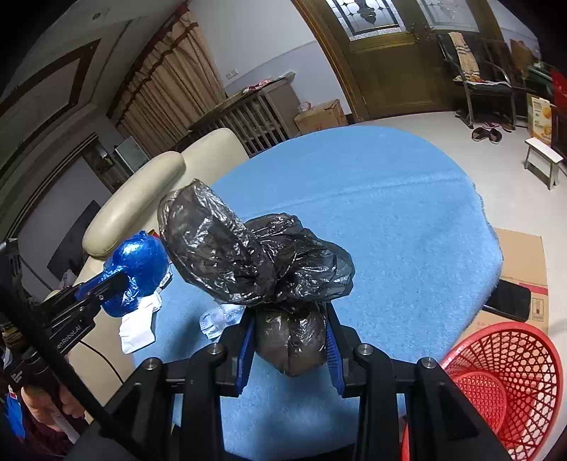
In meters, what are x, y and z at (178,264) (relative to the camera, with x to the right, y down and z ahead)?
(-0.050, 0.006, 0.091)

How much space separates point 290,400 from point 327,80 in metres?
2.73

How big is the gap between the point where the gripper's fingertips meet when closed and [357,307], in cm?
13.2

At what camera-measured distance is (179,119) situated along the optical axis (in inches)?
108.90

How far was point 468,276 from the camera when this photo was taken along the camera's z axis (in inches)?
7.02

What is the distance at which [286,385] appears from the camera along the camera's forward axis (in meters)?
0.20

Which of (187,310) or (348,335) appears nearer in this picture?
(348,335)

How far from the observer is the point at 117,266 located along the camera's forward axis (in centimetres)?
17.4

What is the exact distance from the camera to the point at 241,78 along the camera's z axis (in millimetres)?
2108

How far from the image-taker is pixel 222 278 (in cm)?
9.0

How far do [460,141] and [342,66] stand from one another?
1470 mm

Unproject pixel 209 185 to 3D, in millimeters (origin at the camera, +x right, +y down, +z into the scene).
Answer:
(-342, -284, 896)

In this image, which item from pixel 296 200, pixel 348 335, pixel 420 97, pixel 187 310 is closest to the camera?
pixel 348 335

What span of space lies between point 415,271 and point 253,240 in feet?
0.68

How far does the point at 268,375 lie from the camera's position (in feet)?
0.73

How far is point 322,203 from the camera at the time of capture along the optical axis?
15.39 inches

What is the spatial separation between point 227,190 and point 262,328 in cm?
65.1

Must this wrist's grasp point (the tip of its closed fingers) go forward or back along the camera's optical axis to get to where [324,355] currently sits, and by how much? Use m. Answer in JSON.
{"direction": "back", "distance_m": 0.030}

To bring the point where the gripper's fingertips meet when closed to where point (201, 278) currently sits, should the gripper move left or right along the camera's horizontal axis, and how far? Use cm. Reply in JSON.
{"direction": "left", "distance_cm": 3.8}

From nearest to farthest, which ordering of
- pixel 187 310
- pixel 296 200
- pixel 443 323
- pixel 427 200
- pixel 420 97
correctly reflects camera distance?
pixel 443 323 → pixel 427 200 → pixel 187 310 → pixel 296 200 → pixel 420 97

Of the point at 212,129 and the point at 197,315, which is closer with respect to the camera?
the point at 197,315

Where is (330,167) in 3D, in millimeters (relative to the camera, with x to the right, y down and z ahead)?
(98, -188, 468)

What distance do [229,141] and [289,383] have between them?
1.07 metres

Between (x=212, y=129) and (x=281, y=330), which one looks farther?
(x=212, y=129)

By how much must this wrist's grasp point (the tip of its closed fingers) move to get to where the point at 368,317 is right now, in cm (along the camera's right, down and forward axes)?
(8.7, 3.7, 8.7)

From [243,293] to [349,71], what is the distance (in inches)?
105.35

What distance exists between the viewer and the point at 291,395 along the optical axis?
0.20m
